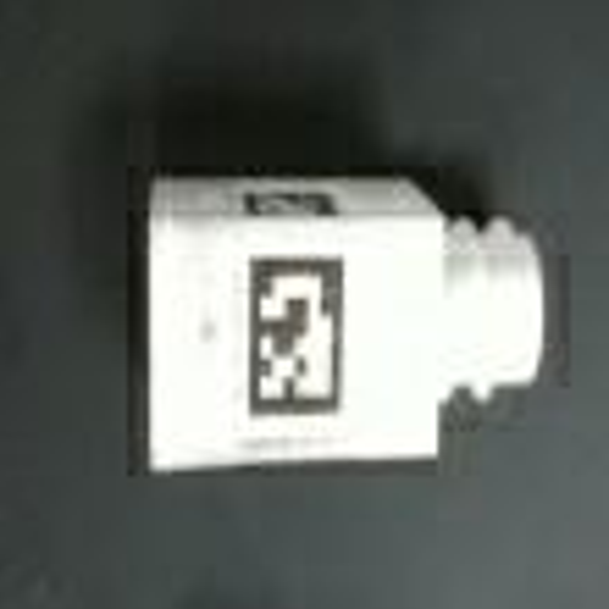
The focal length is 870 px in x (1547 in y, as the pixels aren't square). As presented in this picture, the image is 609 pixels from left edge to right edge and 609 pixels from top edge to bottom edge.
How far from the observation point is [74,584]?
21.6 centimetres

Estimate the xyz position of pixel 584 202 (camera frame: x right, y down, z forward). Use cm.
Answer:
(7.1, -1.5, 22.1)

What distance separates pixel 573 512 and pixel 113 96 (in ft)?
0.43

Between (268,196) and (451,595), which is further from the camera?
(451,595)

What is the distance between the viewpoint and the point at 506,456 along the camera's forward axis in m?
0.23

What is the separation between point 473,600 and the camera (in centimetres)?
23.1

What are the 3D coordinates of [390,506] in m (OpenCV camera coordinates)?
(0.022, 0.029, 0.225)

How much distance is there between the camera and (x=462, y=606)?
23.1 centimetres

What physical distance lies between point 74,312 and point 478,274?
0.10m

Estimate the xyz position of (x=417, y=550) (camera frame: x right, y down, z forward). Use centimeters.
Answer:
(3.0, 3.6, 22.7)

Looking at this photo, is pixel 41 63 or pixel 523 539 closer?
pixel 41 63

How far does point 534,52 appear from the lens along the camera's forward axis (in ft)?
0.70

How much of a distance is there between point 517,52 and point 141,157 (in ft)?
0.30

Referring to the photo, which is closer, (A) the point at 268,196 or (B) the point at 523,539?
(A) the point at 268,196

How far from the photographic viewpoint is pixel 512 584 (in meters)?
0.23

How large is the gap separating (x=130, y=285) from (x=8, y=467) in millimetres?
38

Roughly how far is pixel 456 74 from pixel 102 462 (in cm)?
10.1

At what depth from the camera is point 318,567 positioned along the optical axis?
224 mm

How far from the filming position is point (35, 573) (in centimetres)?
21.4

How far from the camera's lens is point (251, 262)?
0.596ft

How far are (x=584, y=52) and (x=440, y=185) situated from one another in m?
0.04
